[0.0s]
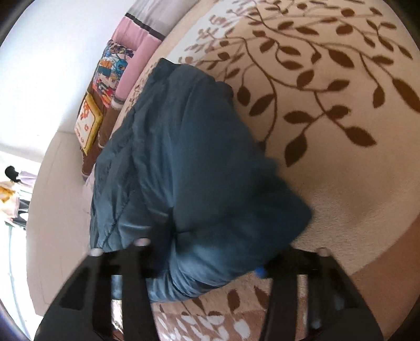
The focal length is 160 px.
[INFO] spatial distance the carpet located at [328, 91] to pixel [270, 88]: 5.8 centimetres
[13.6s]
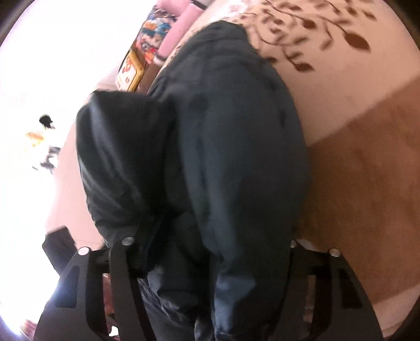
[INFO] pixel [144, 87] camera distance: 94.7 centimetres
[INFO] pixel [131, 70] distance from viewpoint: 98.1 centimetres
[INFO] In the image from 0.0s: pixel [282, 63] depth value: 12.4 centimetres
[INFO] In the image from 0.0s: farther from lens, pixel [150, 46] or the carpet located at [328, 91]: pixel [150, 46]
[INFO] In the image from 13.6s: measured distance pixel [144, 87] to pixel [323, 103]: 113.0 centimetres
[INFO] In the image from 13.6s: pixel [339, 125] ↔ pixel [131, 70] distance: 136.3 centimetres
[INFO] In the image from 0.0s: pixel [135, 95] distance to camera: 54.6 centimetres
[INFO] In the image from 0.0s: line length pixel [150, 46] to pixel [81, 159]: 120.8 centimetres
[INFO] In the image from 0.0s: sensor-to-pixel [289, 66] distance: 11.8 centimetres
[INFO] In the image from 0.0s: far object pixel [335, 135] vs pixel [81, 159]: pixel [81, 159]
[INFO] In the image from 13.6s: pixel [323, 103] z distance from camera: 9.9 centimetres
